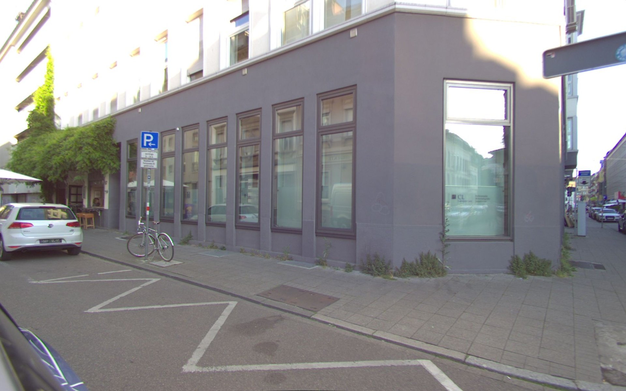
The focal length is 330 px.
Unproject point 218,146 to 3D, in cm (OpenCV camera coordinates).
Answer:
(-268, -139, 975)

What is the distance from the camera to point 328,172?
25.7ft

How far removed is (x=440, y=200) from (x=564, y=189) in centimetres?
270

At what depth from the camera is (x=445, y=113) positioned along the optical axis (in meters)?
6.44

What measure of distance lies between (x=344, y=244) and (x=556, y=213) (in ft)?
14.3

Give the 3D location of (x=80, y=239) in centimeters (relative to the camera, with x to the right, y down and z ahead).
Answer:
(-641, 124, 915)

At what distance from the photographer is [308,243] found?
7566 mm

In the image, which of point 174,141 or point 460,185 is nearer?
point 460,185

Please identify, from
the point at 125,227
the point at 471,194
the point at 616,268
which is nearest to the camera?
the point at 471,194

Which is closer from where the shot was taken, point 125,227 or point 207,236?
point 207,236

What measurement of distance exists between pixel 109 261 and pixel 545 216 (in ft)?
33.6

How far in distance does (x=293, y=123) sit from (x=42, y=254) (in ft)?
26.7

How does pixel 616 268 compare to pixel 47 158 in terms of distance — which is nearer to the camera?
pixel 616 268

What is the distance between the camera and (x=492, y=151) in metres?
7.03

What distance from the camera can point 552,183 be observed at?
6.62 metres

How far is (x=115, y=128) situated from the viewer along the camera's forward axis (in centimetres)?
1456

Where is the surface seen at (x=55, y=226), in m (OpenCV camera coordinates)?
(-6.70, 0.84, 8.63)

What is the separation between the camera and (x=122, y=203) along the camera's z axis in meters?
13.8

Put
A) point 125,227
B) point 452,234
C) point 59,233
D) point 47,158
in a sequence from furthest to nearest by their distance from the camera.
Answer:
1. point 47,158
2. point 125,227
3. point 59,233
4. point 452,234

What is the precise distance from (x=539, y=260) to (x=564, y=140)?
8.34 feet

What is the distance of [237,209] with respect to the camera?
9292mm

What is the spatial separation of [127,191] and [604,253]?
55.8 ft

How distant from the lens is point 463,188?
267 inches
